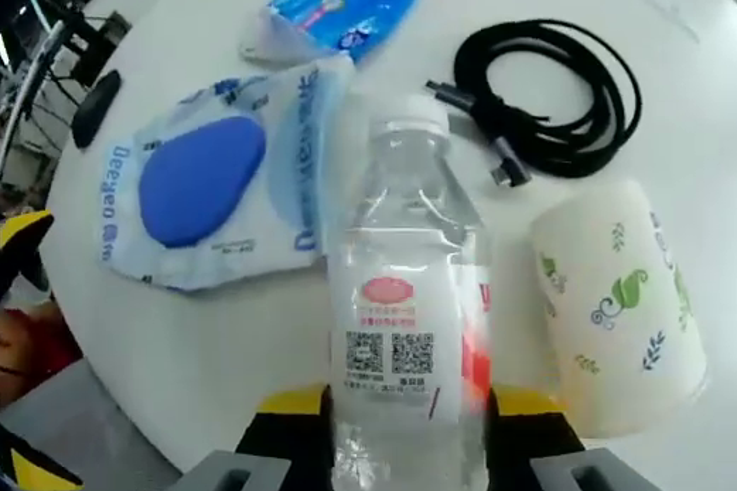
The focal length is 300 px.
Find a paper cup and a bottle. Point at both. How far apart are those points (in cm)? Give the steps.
Paper cup: at (620, 316), depth: about 7.3 cm
Bottle: at (409, 248), depth: about 8.3 cm
Gap in the image plane: about 6.7 cm
Depth gap = 8.3 - 7.3 = 1.0 cm
Total distance = sqrt(gap in the image plane^2 + depth gap^2) = sqrt(6.7^2 + 1.0^2) = 6.8 cm
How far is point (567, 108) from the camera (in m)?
0.135
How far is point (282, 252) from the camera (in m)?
0.124
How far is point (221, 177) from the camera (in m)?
0.133
